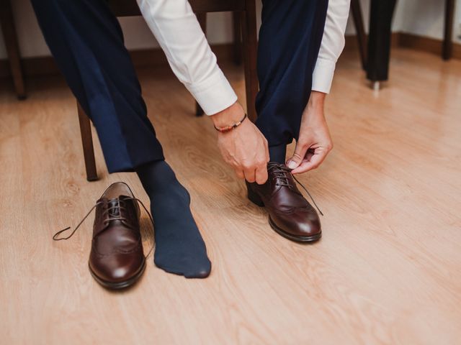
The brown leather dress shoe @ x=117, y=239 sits 129 cm from the camera.
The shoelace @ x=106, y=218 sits 133 cm from the camera.
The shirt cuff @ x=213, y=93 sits 129 cm from the camera.
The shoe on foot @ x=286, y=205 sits 138 cm from the camera.
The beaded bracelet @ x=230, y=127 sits 132 cm from the camera.
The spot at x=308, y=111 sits 147 cm from the camera.
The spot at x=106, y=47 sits 128 cm from the camera.
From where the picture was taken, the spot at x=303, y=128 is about 147 cm away.
